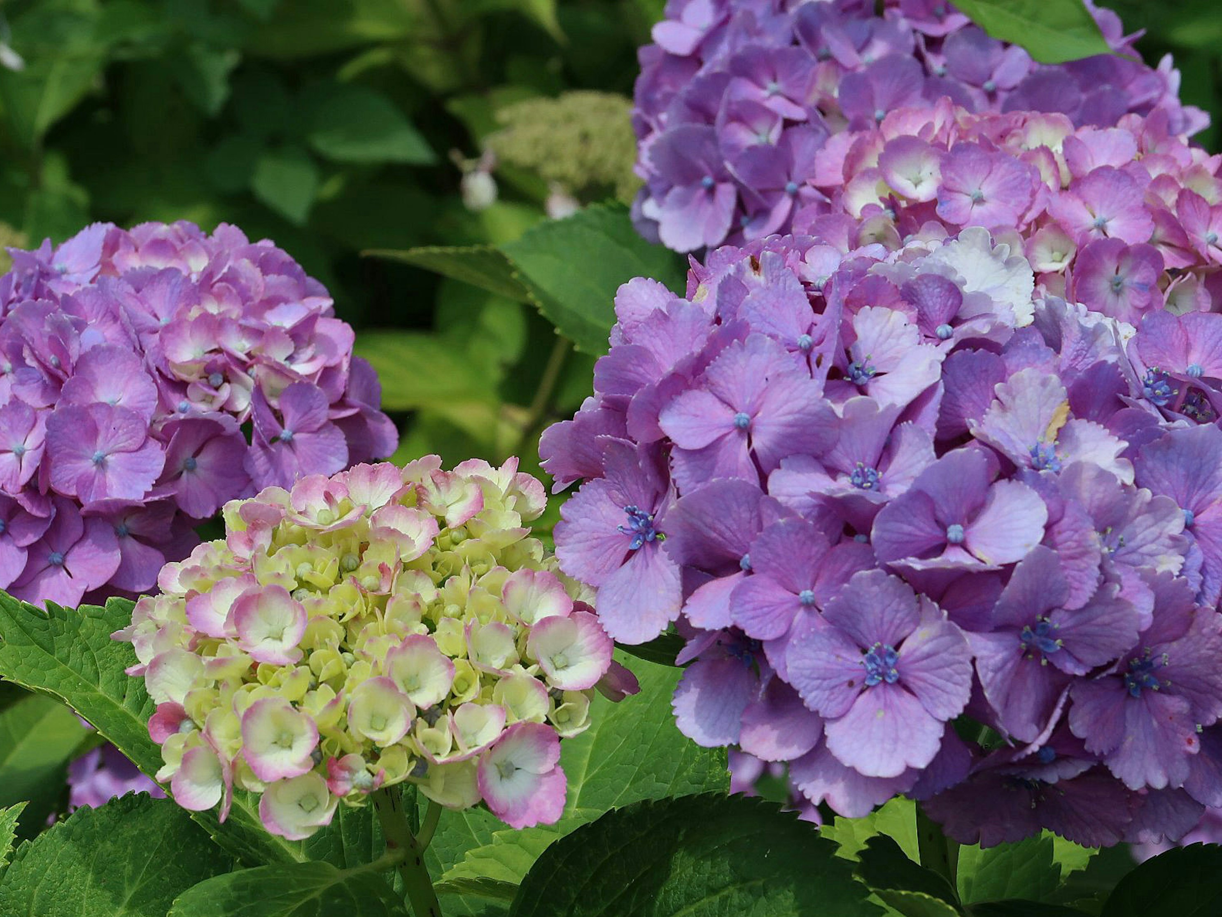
The actual length of the cream and green hydrangea bloom at (372,648) is close to 11.3 cm.
